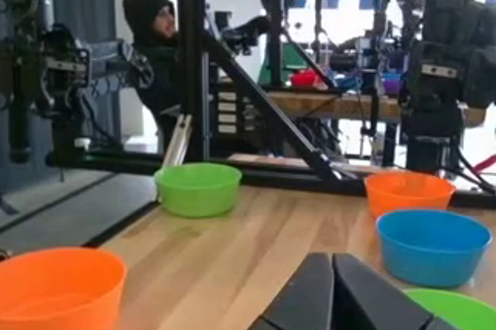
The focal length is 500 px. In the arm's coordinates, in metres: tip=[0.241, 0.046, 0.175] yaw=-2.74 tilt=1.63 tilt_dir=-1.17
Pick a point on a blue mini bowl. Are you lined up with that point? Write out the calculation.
Blue mini bowl: at (431, 256)
Going straight down, the gripper lands: below the image
Error right in the image ≈ 0.119 m
Error up in the image ≈ 0.349 m
Image right, in the arm's axes = (cos(yaw), sin(yaw)) = (cos(-2.74), sin(-2.74)) = (-0.920, -0.391)
Image up, in the arm's axes = (-sin(yaw), cos(yaw)) = (0.391, -0.920)
Move = error right × image right + error up × image up = 0.119 × (-0.920, -0.391) + 0.349 × (0.391, -0.920) = (0.027, -0.368) m
Goal = tip + move = (0.241, 0.046) + (0.027, -0.368) = (0.268, -0.322) m
Distance to move = √(0.027² + (-0.368)²) = 0.369 m
Lined up (within 0.02 m)? 0.369 ≥ 0.02, so no
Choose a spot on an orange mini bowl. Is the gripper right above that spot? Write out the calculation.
Orange mini bowl: at (44, 298)
Going straight down, the gripper lands: below the image
Error right in the image ≈ -0.234 m
Error up in the image ≈ 0.292 m
Image right, in the arm's axes = (cos(yaw), sin(yaw)) = (cos(-2.74), sin(-2.74)) = (-0.920, -0.391)
Image up, in the arm's axes = (-sin(yaw), cos(yaw)) = (0.391, -0.920)
Move = error right × image right + error up × image up = -0.234 × (-0.920, -0.391) + 0.292 × (0.391, -0.920) = (0.329, -0.177) m
Goal = tip + move = (0.241, 0.046) + (0.329, -0.177) = (0.570, -0.131) m
Distance to move = √(0.329² + (-0.177)²) = 0.374 m
Lined up (within 0.02 m)? 0.374 ≥ 0.02, so no
